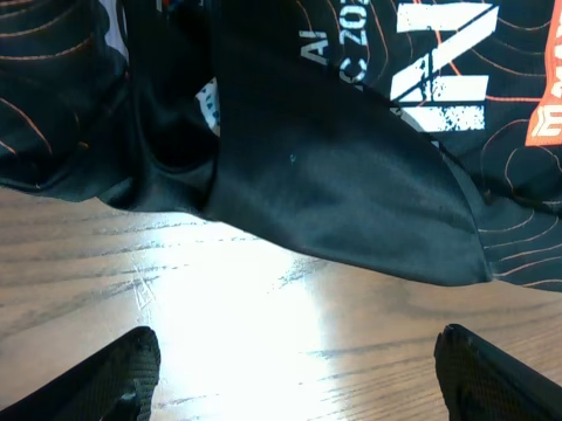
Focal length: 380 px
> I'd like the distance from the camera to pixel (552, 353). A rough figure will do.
10 inches
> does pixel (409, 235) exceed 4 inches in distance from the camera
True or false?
true
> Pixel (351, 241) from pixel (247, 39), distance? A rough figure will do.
4 inches
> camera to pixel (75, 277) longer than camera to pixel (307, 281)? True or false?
false
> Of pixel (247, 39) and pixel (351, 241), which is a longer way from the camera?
pixel (351, 241)
